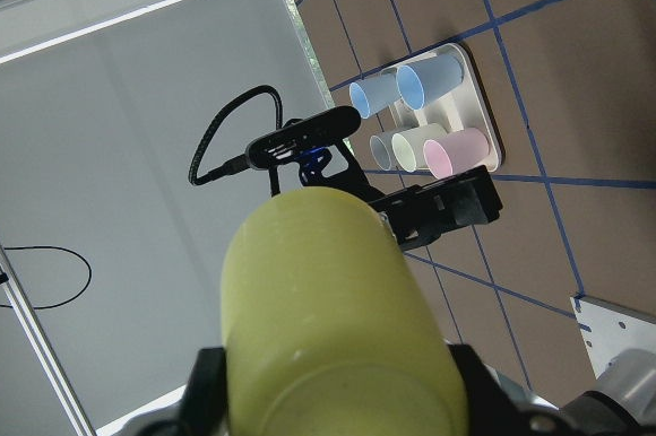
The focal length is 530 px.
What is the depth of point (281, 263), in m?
0.152
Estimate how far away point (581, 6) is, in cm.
59.1
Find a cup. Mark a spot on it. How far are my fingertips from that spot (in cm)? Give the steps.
Where the fingertips would meet: at (335, 372), depth ≈ 16.0 cm
Cup: at (456, 153), depth ≈ 83.1 cm
Forward = object depth − fingertip depth = 83.1 − 16.0 = 67.1 cm
Right of the fingertips ≈ 24.2 cm
Down from the fingertips ≈ -10.6 cm
Distance = √(forward² + right² + down²) = √(67.1² + 24.2² + (-10.6)²) = 72.1 cm
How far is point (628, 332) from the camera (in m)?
0.718
